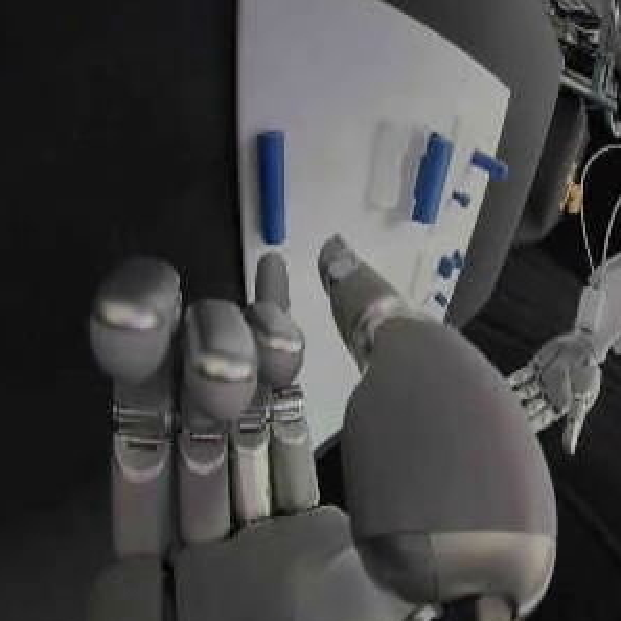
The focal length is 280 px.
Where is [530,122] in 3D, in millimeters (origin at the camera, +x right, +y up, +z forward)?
(404, 295, 390)

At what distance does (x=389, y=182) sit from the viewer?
219 millimetres

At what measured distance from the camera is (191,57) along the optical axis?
0.340 feet

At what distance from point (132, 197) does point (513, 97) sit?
0.47 metres

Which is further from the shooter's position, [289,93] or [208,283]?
[208,283]

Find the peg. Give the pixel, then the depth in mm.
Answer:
(272, 189), 144 mm

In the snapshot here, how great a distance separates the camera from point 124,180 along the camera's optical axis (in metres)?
0.11

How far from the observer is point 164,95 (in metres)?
0.10

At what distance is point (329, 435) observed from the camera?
0.37 meters

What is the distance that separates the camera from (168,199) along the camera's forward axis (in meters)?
0.13

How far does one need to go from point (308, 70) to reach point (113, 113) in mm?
102

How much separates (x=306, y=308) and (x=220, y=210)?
0.10 meters

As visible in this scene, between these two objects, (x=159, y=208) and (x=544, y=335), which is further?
(x=544, y=335)

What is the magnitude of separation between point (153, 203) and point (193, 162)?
1.01 inches

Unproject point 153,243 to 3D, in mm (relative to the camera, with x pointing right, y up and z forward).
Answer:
(-81, 29, 132)

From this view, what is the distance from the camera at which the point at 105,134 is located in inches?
3.75

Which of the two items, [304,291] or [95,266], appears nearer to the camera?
[95,266]

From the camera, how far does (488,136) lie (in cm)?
29.4
